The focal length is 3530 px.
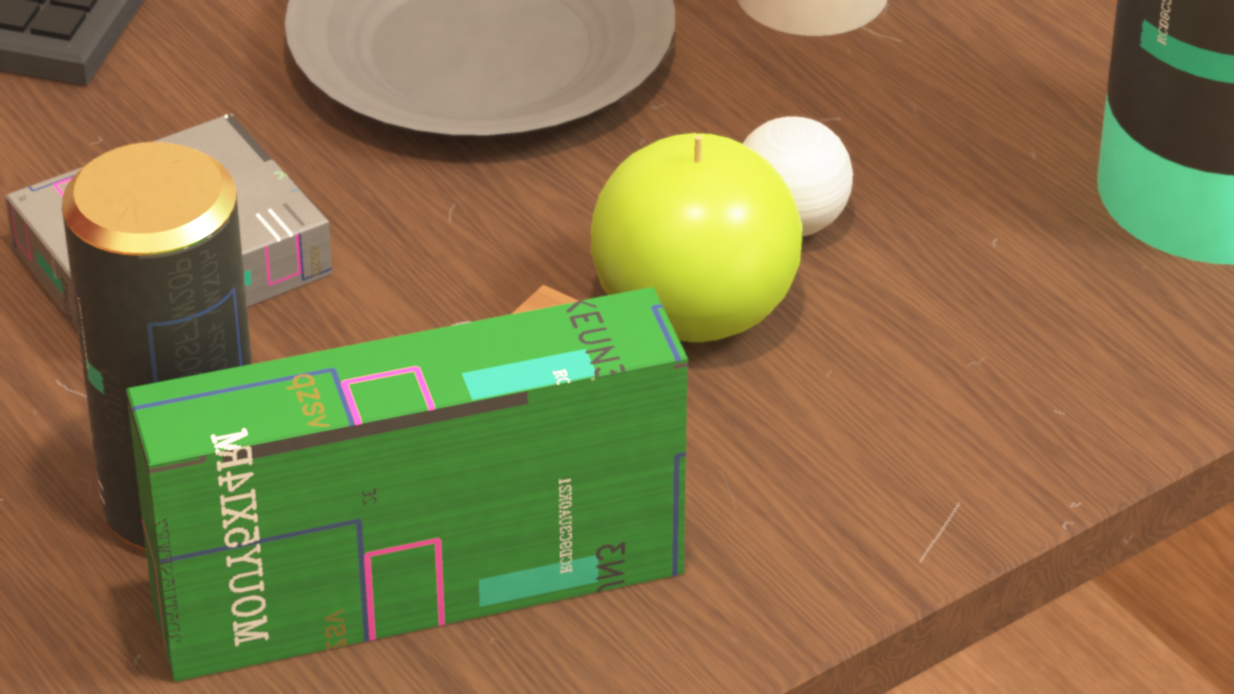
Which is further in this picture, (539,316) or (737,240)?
(737,240)

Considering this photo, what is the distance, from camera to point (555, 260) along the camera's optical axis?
1258mm

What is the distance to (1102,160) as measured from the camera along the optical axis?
4.193 ft

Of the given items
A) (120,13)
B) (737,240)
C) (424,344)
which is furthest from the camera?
(120,13)

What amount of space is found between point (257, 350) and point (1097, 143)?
12.77 inches

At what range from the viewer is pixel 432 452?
1.07m

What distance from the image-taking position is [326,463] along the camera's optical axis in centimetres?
106.1

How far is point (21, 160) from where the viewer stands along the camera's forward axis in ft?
4.27

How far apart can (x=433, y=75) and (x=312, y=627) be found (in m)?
0.30

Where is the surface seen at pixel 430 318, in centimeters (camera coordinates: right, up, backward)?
(-6.5, 1.0, -123.4)

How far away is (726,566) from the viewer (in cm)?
114.1

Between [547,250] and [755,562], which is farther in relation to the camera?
[547,250]

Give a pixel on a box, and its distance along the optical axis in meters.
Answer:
[412,481], 1.076 meters

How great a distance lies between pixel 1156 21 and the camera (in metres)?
1.21

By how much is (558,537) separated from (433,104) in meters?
0.26

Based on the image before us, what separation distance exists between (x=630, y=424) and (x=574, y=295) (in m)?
0.16

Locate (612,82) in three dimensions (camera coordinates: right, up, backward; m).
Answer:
(-0.002, 0.098, -1.314)

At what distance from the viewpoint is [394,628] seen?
1.11m
